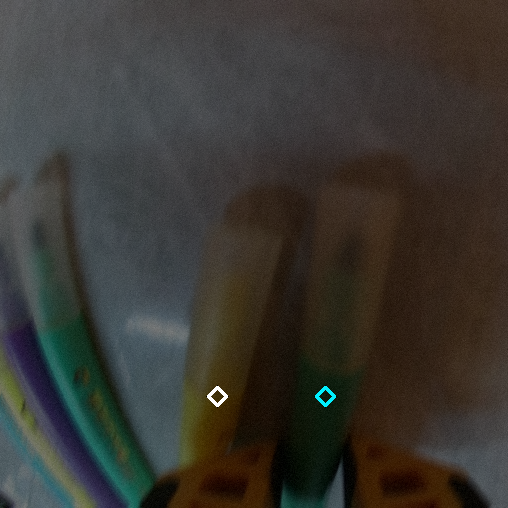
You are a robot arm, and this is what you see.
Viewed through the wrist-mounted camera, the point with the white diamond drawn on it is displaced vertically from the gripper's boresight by 26 mm up.
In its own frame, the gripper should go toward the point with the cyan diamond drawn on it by 3 mm to the right and 25 mm up.
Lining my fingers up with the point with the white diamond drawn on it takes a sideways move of 22 mm to the left.
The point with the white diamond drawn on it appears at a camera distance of 72 mm.
